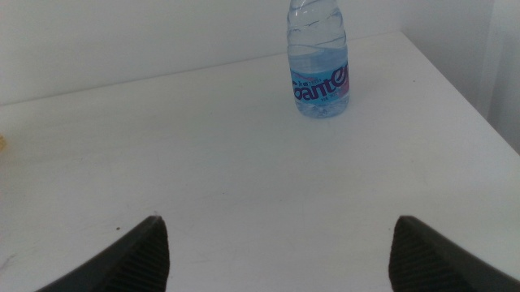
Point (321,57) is eight centimetres above the table.
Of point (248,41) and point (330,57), point (248,41) is lower.
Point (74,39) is eight centimetres above the table.
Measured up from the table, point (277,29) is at four centimetres.
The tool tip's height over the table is fourteen centimetres.
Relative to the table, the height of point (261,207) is zero centimetres.
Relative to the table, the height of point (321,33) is ten centimetres.
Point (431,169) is zero centimetres above the table.
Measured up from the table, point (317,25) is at eleven centimetres.
